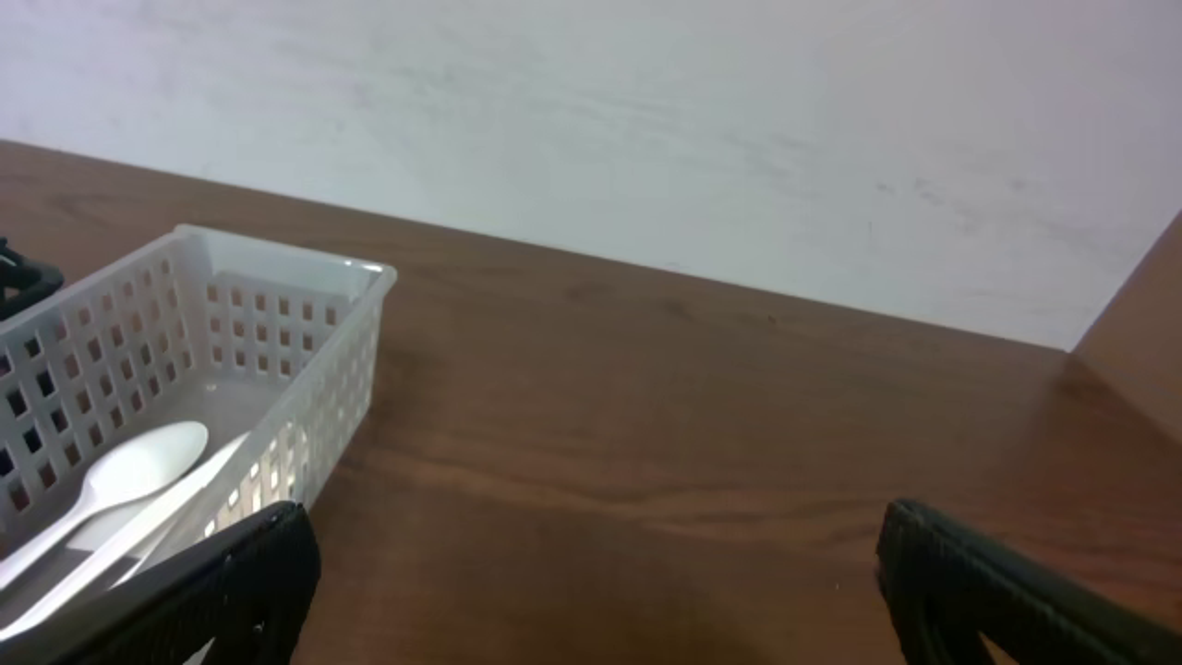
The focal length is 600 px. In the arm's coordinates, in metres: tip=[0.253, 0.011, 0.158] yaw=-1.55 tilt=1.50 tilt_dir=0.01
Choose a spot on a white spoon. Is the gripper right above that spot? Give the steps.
White spoon: at (150, 460)
Where the gripper would land: below the picture
Error right in the picture ~ -0.192 m
Error up in the picture ~ 0.156 m
Picture right, in the arm's axes = (cos(yaw), sin(yaw)) = (cos(-1.55), sin(-1.55)) = (0.021, -1.000)
Picture up, in the arm's axes = (-sin(yaw), cos(yaw)) = (1.000, 0.021)
Move = error right * picture right + error up * picture up = -0.192 * (0.021, -1.000) + 0.156 * (1.000, 0.021) = (0.152, 0.195) m
Goal = tip + move = (0.253, 0.011) + (0.152, 0.195) = (0.405, 0.206) m
Distance to move = sqrt(0.152**2 + 0.195**2) = 0.247 m
Lined up (within 0.02 m)? 0.247 >= 0.02, so no
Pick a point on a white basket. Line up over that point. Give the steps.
White basket: at (215, 333)
Where the gripper would land: below the picture
Error right in the picture ~ -0.198 m
Error up in the picture ~ 0.233 m
Picture right, in the arm's axes = (cos(yaw), sin(yaw)) = (cos(-1.55), sin(-1.55)) = (0.021, -1.000)
Picture up, in the arm's axes = (-sin(yaw), cos(yaw)) = (1.000, 0.021)
Move = error right * picture right + error up * picture up = -0.198 * (0.021, -1.000) + 0.233 * (1.000, 0.021) = (0.229, 0.203) m
Goal = tip + move = (0.253, 0.011) + (0.229, 0.203) = (0.482, 0.214) m
Distance to move = sqrt(0.229**2 + 0.203**2) = 0.306 m
Lined up to begin with (within 0.02 m)? 0.306 >= 0.02, so no
